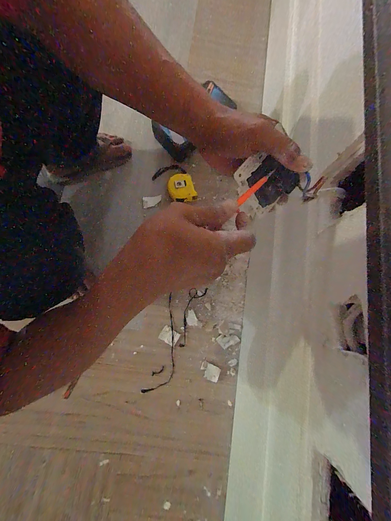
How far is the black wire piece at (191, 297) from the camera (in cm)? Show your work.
Opposite edges: (202, 289), (179, 347)
Real size: about 17.0 cm
Size in the image = sqrt((202 - 179)^2 + (347 - 289)^2) = 62 px
Focal length: about 210 px
Depth = focal length * real size / size in the image = 210 * 17.0 / 62 = 57.6 cm
